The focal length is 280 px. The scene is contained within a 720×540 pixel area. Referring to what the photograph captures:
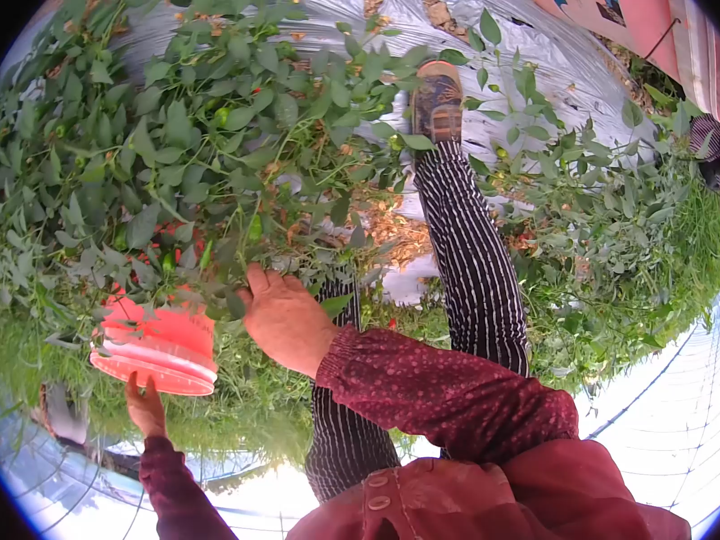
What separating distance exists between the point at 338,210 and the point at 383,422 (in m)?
0.379

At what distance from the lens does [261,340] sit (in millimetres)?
262

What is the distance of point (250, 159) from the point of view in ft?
0.765

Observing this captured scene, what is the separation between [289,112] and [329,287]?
1.343 ft

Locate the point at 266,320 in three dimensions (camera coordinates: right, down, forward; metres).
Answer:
(-0.093, 0.050, 0.261)

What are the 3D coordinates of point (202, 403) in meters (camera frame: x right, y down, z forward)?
(-0.862, 0.720, 1.203)

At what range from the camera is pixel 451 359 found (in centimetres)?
22.9

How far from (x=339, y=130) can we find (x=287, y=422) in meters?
1.705

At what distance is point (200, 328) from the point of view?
1.611 ft

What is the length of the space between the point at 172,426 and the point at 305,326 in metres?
2.230

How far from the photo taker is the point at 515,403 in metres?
0.177

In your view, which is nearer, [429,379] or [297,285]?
[429,379]

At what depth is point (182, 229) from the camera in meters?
0.258

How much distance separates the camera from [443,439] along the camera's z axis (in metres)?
0.197

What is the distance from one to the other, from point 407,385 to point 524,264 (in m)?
0.550

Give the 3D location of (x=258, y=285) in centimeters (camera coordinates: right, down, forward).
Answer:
(-11.0, 1.7, 28.6)

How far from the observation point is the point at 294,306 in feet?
0.896

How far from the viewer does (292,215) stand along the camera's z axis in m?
0.404

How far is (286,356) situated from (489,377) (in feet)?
0.623
